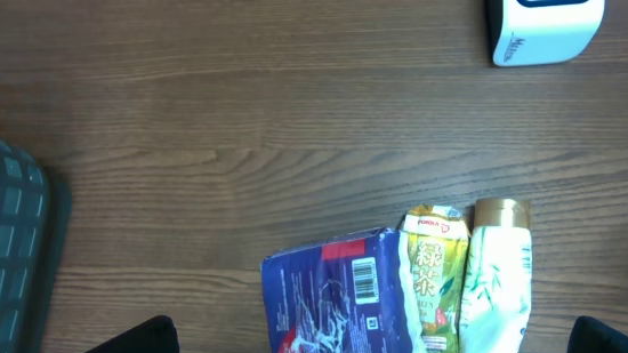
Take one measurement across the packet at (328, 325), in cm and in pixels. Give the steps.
Physical size ≈ 12.4 cm
Opposite edges: (268, 332), (417, 315)
Size in pixels = sqrt((417 - 268)^2 + (332 - 315)^2) = 150 px
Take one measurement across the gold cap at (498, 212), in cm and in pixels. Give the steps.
Physical size ≈ 4.6 cm
Opposite edges: (475, 212), (529, 213)
Size in pixels = sqrt((529 - 475)^2 + (213 - 212)^2) = 54 px
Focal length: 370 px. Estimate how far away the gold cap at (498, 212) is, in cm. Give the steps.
Distance = focal length * physical size / size in pixels = 370 * 4.6 / 54 = 31.5 cm
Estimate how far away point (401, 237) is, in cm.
29.0
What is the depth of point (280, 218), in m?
0.37
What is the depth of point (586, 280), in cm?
34.9
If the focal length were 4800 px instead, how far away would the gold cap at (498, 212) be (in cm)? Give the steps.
Distance = focal length * physical size / size in pixels = 4800 * 4.6 / 54 = 408.9 cm
